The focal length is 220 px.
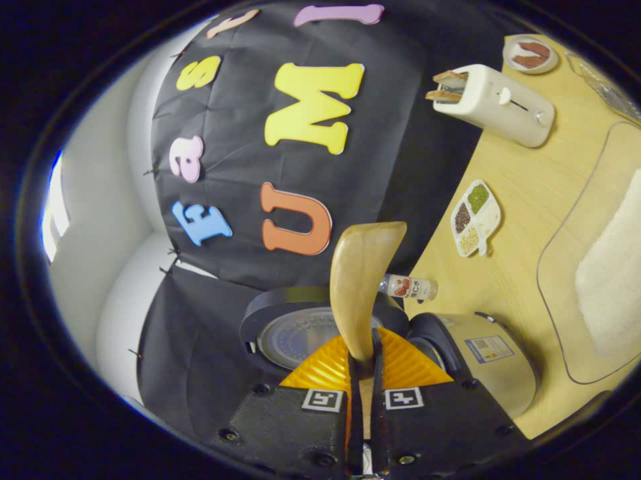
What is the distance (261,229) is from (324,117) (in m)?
0.515

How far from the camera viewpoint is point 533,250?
0.207 m

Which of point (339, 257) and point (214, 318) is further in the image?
point (214, 318)

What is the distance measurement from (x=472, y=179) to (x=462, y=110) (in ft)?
0.979

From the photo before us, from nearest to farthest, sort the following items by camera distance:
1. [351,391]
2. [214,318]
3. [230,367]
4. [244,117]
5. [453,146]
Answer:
[351,391], [453,146], [244,117], [230,367], [214,318]

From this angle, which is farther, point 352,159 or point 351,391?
point 352,159

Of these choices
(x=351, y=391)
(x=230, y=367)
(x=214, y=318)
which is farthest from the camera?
(x=214, y=318)

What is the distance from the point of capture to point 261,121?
24.04 inches

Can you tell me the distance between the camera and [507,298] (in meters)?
0.240

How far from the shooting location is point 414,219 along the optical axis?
641 millimetres

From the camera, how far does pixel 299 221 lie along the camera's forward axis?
77.0 centimetres

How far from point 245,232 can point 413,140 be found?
722 mm

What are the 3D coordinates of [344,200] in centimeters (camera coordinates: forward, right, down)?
(67.5, 7.6, -14.5)

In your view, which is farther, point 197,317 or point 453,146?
point 197,317

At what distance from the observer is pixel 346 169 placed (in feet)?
2.060

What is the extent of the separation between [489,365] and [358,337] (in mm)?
165

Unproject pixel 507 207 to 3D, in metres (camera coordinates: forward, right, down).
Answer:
(0.291, 0.353, -0.076)

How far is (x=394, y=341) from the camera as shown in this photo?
4.25 inches

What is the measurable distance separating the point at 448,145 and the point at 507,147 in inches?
8.45

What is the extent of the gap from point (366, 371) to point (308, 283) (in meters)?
0.810

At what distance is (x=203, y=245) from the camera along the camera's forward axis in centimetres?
96.2

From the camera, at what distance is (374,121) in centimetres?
51.8

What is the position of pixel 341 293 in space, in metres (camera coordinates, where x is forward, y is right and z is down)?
(0.088, 0.008, 0.026)
